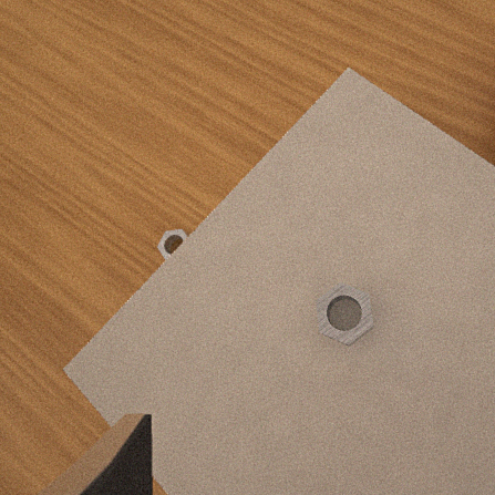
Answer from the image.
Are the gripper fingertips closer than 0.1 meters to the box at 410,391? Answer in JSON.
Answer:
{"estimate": false}
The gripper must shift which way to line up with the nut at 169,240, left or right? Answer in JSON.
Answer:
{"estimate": "left"}
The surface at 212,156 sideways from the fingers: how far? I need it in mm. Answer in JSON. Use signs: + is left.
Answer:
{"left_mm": 76}
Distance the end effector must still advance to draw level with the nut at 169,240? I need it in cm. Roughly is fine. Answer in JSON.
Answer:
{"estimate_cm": 22}
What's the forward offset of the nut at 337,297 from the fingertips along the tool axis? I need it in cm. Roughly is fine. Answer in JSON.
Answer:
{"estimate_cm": 13}
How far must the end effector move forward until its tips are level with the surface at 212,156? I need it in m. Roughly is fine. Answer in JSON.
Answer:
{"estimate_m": 0.24}
